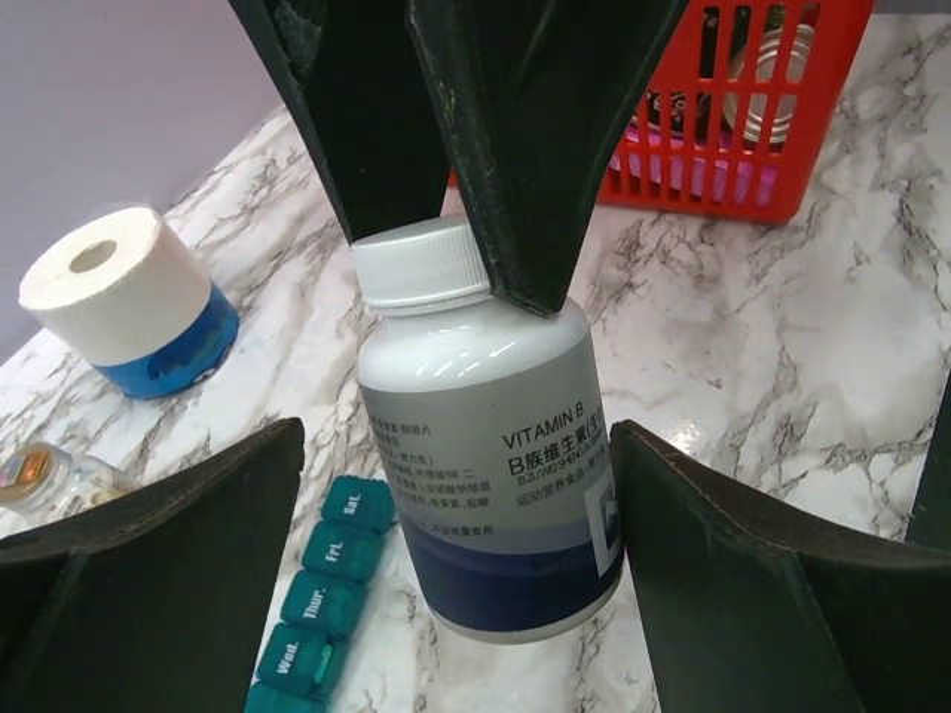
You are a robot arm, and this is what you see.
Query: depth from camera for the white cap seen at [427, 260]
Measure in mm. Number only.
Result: 103
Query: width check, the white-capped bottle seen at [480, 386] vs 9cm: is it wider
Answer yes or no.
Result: no
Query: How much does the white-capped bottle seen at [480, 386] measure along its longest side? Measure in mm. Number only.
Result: 84
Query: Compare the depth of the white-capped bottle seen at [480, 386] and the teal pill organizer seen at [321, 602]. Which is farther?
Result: teal pill organizer
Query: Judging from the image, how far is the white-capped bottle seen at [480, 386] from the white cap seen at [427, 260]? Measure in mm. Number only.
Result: 24
